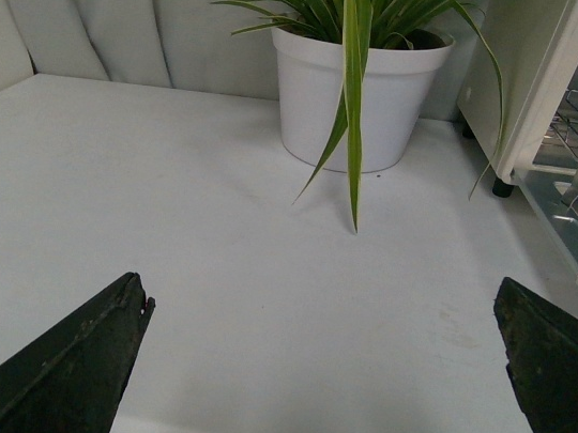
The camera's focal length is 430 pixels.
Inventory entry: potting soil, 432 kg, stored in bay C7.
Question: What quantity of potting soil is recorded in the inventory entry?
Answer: 432 kg

Question: What's the camera's distance to the oven at (543, 65)? (in meters) No need to be exact. Leave out the unit.
Answer: 0.35

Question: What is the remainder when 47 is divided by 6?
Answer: The remainder when 47 is divided by 6 is 5.

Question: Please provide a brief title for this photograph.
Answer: Countertop Scene from a Gripper Camera

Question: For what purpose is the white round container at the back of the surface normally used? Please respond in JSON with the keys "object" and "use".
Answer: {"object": "flower pot", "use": "holding soil and a growing plant"}

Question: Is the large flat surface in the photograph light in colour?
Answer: Yes, the large flat surface is light in colour.

